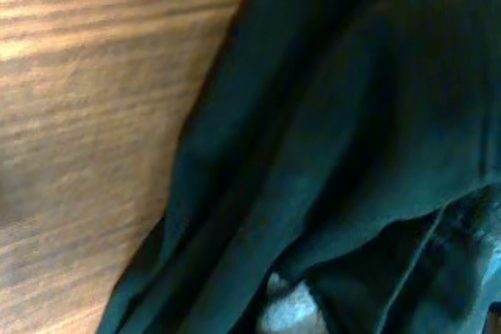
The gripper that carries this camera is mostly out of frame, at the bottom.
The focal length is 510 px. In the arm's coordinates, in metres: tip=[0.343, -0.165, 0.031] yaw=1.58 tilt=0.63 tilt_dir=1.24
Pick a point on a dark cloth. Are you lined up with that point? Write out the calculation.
Dark cloth: pixel (434, 91)
Spot straight below the gripper: (133, 191)
Error right in the image ~ 0.055 m
Error up in the image ~ 0.029 m
Image right, in the arm's axes = (cos(yaw), sin(yaw)) = (cos(1.58), sin(1.58)) = (-0.009, 1.000)
Image up, in the arm's axes = (-sin(yaw), cos(yaw)) = (-1.000, -0.009)
Move = error right * image right + error up * image up = 0.055 * (-0.009, 1.000) + 0.029 * (-1.000, -0.009) = (-0.029, 0.055) m
New position = tip + move = (0.343, -0.165) + (-0.029, 0.055) = (0.314, -0.110) m
Distance to move = sqrt((-0.029)**2 + 0.055**2) = 0.062 m
Lined up (within 0.02 m)? 0.062 >= 0.02, so no
